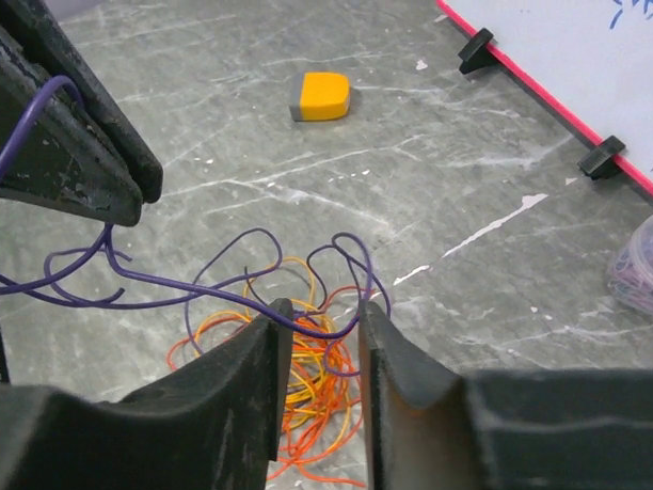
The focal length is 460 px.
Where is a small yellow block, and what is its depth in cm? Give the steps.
Pixel: (319, 96)
Opposite edges: (291, 96), (349, 96)
Span in the image = 349 - 291 = 58 px
Actual span ≈ 5.2 cm
Distance from the camera = focal length · actual span / span in the image = 460 · 5.2 / 58 = 41.2 cm
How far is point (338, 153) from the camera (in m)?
0.409
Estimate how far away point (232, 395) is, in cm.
7.4
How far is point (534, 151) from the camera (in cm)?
38.7
